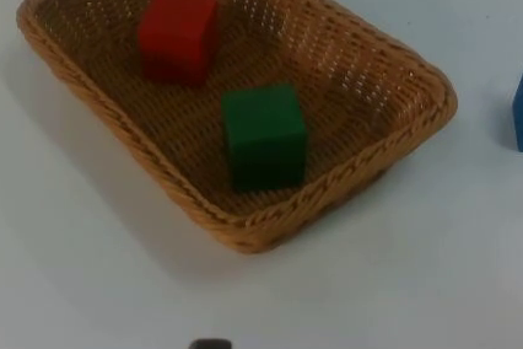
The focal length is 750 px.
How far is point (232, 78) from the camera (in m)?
0.583
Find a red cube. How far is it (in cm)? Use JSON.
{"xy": [177, 31], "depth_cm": 54.3}
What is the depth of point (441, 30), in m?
0.618
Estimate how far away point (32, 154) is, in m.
0.561
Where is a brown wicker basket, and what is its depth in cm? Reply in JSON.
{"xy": [373, 101], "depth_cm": 53.0}
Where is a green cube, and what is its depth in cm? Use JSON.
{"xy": [262, 117], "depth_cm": 48.0}
